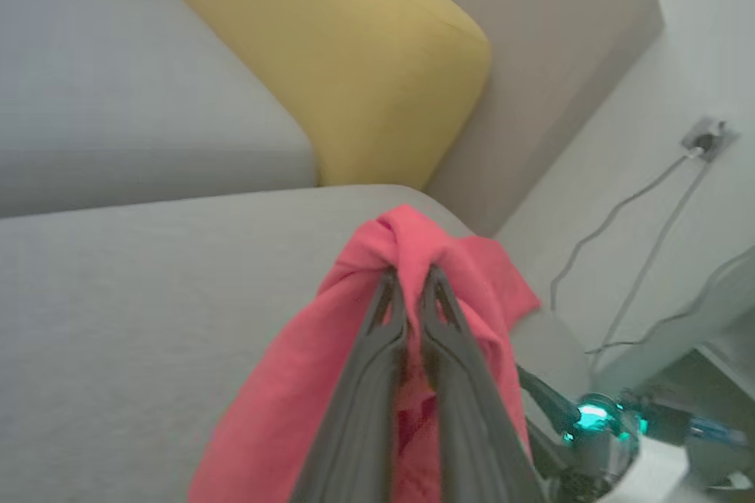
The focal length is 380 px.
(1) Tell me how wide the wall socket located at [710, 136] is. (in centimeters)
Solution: My estimate is 8.4 cm.
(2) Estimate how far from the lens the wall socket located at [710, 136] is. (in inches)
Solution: Approximately 31.0 in.
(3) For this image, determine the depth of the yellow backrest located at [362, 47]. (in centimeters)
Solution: 73.2 cm or so.
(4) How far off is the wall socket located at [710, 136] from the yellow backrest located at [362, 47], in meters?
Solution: 0.757 m or so.
